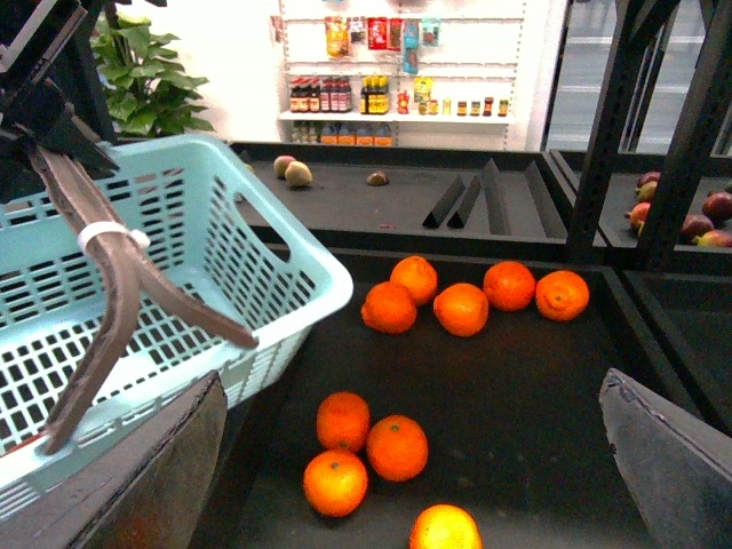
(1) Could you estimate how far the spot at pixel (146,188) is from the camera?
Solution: about 0.496 meters
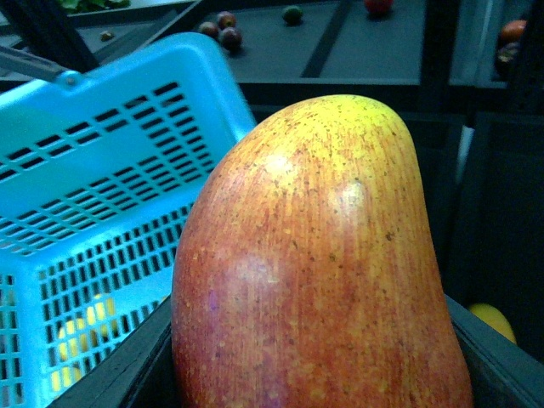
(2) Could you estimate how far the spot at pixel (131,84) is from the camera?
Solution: about 0.293 meters
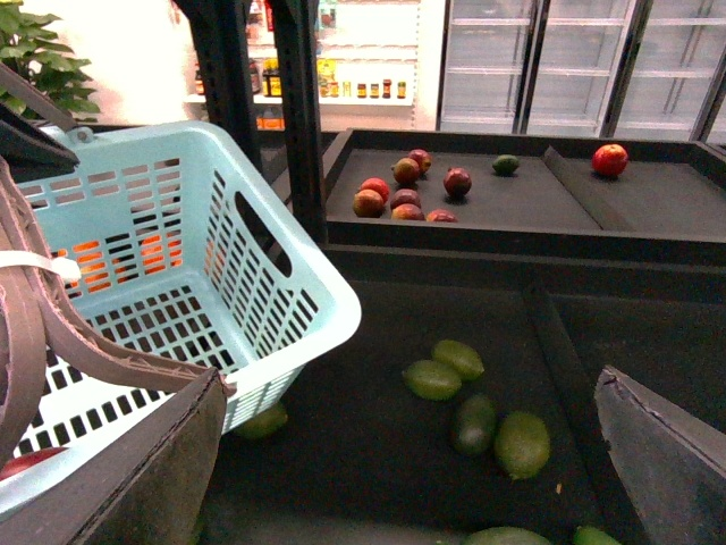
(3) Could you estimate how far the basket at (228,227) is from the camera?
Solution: about 0.468 meters
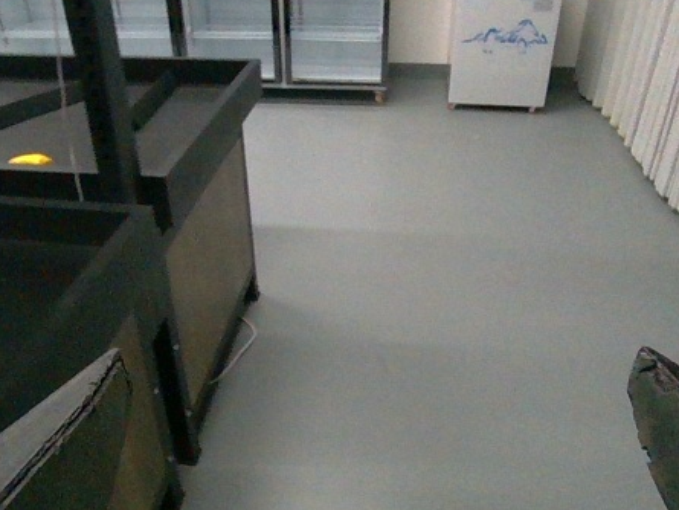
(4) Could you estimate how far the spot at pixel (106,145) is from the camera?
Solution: about 0.821 meters
